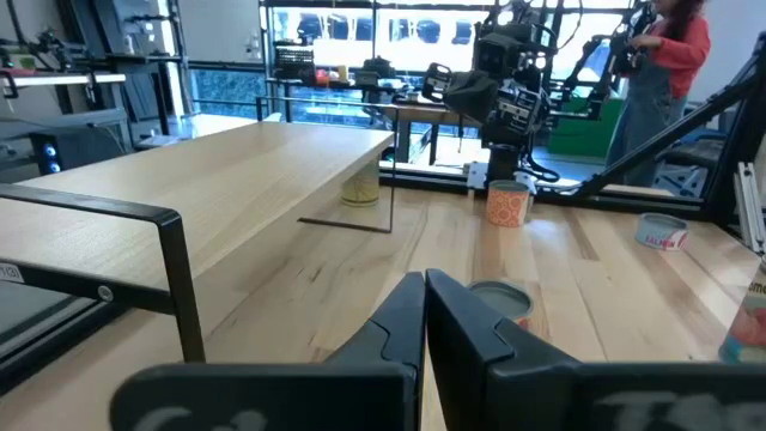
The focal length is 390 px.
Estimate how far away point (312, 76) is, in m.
3.72
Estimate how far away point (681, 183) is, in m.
3.46
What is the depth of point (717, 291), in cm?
45.8
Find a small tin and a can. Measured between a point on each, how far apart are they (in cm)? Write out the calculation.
Small tin: at (500, 295), depth: about 38.1 cm
Can: at (743, 348), depth: about 32.8 cm
Difference in the image plane: about 19.6 cm
Depth difference = 38.1 - 32.8 = 5.3 cm
Distance = sqrt(difference in the image plane^2 + depth difference^2) = sqrt(19.6^2 + 5.3^2) = 20.3 cm
